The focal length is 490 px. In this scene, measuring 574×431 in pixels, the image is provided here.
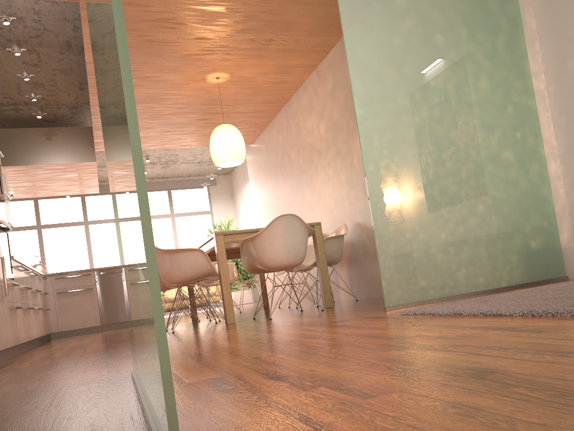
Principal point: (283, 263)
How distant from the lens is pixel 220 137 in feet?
18.3

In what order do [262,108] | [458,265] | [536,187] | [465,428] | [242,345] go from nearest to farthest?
[465,428] → [242,345] → [458,265] → [536,187] → [262,108]

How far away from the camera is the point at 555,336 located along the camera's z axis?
1401 millimetres

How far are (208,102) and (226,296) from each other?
329 centimetres

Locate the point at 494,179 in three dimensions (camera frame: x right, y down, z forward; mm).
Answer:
(1529, -605, 3578)

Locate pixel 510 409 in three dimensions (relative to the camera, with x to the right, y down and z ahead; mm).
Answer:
(368, 237, 803)

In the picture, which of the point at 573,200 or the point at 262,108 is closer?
the point at 573,200

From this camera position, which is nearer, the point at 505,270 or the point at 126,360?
the point at 126,360

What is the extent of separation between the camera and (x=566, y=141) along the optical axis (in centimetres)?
378

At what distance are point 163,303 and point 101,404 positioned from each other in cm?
924

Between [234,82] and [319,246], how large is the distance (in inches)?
103

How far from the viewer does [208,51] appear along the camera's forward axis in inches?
203

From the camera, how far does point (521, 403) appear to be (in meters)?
0.83

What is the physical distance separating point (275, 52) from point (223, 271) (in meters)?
2.64

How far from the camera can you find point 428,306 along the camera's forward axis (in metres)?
2.85

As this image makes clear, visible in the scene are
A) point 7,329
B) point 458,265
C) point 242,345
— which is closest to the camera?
point 242,345

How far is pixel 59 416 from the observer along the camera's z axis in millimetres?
1302

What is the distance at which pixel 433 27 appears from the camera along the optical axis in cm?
353

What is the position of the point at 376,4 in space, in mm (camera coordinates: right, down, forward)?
(637, -1772, 3384)

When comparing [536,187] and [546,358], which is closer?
[546,358]

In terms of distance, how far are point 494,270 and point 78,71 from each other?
5.67 m

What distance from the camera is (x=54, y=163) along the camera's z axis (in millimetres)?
7567

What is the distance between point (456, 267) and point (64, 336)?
5445 mm
